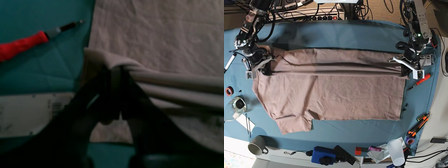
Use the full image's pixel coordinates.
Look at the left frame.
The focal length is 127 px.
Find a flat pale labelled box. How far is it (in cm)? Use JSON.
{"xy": [13, 114], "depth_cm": 14.0}
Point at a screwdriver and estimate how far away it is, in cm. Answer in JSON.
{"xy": [16, 47], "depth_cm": 16.2}
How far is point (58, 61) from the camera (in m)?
0.174
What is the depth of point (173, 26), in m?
0.206
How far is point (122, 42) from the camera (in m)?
0.190
